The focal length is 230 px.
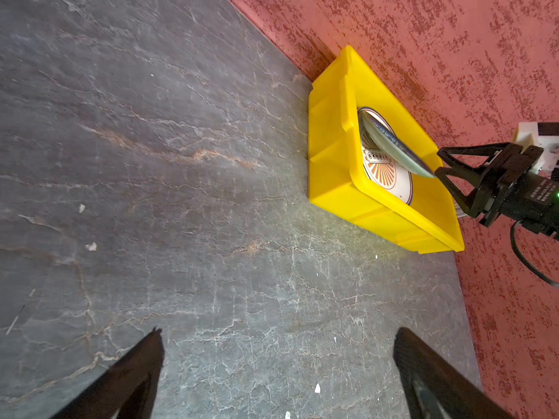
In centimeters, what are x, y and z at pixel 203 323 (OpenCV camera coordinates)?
(-6.8, 9.6, 21.3)

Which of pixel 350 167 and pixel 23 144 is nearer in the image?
pixel 23 144

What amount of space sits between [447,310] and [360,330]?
0.38 metres

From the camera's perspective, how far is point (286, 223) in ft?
1.03

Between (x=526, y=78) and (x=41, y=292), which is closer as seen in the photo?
(x=41, y=292)

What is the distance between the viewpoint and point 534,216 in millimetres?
281

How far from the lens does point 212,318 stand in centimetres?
21.9

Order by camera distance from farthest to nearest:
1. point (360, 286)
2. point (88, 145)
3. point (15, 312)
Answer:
point (360, 286) > point (88, 145) > point (15, 312)

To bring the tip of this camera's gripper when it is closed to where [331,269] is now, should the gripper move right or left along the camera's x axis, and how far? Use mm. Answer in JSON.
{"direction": "right", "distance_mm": 75}

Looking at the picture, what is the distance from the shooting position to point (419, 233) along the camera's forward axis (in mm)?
414

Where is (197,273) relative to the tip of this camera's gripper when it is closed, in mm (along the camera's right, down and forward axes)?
(-77, 7, 126)

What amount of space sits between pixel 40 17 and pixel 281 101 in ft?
0.91

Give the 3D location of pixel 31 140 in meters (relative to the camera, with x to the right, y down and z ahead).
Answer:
(-0.183, -0.048, 0.173)

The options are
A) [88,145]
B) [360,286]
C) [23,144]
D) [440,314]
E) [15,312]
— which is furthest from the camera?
[440,314]

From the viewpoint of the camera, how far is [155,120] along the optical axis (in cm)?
23.9

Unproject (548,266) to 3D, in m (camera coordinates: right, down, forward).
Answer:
(0.713, 0.141, 0.625)

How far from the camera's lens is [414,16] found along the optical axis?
38.3 cm

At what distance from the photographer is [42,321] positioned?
152 millimetres

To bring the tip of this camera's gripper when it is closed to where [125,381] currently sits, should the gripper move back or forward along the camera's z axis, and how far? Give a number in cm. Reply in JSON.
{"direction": "back", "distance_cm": 2.3}

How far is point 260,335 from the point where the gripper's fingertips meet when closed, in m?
0.17

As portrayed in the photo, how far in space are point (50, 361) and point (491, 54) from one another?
0.68 m

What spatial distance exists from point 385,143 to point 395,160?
4.3cm

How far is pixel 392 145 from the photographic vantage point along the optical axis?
1.314 feet

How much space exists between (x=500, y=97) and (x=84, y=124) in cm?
69.2

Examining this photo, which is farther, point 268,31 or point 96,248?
point 268,31

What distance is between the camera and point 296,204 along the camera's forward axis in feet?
1.11

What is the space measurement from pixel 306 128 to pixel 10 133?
35.0cm
